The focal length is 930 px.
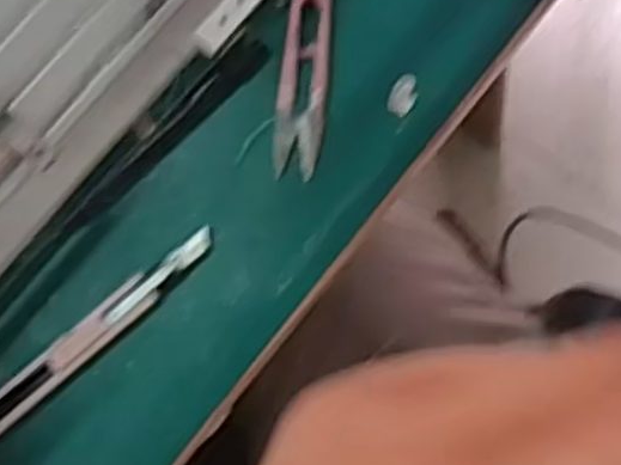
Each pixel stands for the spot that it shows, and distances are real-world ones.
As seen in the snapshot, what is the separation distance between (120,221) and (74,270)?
0.104 feet

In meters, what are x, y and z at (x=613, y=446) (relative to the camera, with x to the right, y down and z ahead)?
(0.041, 0.029, 0.126)

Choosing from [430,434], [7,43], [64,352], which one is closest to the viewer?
[430,434]

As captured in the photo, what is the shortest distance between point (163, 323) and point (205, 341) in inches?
0.85

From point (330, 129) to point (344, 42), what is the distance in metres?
0.05

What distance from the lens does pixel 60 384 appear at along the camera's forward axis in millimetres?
441

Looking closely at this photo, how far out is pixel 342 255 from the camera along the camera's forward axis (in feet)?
1.50

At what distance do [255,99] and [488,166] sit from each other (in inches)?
31.99

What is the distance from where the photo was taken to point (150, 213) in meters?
0.46

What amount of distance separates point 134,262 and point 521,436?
0.34 meters

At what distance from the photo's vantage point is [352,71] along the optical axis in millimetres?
469

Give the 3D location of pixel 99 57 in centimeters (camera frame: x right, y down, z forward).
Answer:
(-9.5, -7.9, 42.7)

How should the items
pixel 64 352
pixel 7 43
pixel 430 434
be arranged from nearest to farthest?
pixel 430 434
pixel 7 43
pixel 64 352

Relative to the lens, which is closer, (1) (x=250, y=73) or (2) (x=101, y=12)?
(2) (x=101, y=12)

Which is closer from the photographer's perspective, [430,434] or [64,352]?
[430,434]

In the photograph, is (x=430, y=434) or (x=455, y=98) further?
(x=455, y=98)

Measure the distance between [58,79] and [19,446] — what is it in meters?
0.17

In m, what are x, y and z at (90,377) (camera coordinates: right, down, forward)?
(-0.102, 0.067, 0.444)

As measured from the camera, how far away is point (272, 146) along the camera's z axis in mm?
464

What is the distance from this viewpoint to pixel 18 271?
453mm

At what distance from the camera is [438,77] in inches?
18.43

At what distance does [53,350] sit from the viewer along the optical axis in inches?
17.39

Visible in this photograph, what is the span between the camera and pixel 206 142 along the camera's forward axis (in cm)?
47.0
